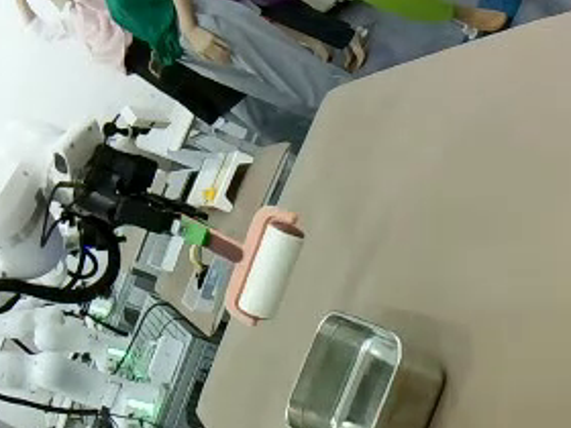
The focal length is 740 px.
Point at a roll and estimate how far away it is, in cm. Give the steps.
Position in the image: (280, 249)
Endpoints: (253, 314), (287, 226)
Apparent span = sqrt((287 - 253)^2 + (314 - 226)^2) = 94 px
Actual span ≈ 10.2 cm
Depth = focal length * actual span / apparent span = 740 * 10.2 / 94 = 80.3 cm
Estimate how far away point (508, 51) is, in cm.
73.8
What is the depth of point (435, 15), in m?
2.65
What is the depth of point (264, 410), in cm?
94.2
